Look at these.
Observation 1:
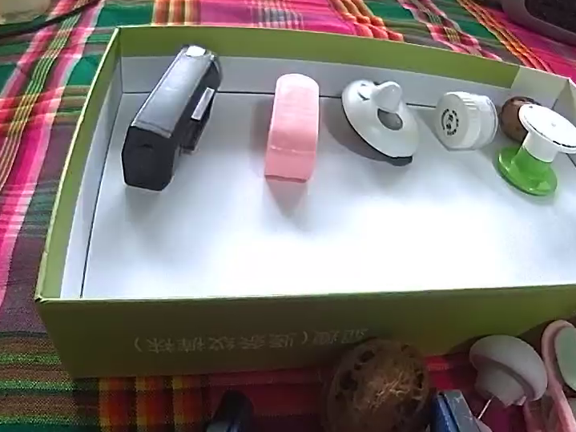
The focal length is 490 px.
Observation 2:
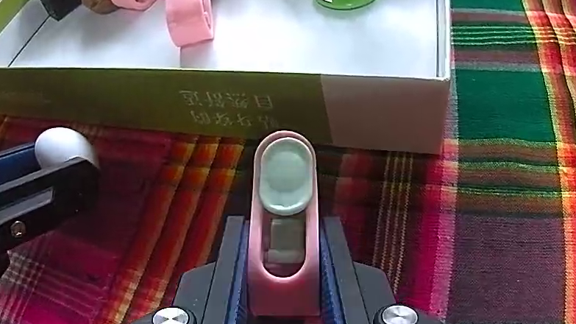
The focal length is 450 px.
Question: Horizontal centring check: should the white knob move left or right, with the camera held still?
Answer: right

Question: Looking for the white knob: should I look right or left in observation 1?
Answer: right

